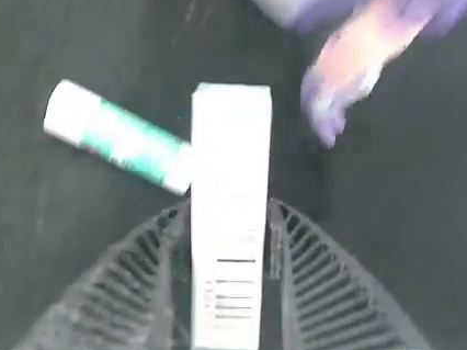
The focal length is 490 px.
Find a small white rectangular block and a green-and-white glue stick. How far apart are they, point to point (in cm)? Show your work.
Small white rectangular block: pixel (232, 114), depth ≈ 11.0 cm
Green-and-white glue stick: pixel (86, 121), depth ≈ 25.9 cm
Difference across the image ≈ 9.0 cm
Depth difference = 25.9 - 11.0 = 14.9 cm
Distance = √(difference across the image² + depth difference²) = √(9.0² + 14.9²) = 17.4 cm
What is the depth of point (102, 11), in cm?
28.1
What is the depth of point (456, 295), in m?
0.275
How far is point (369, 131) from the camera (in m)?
0.291
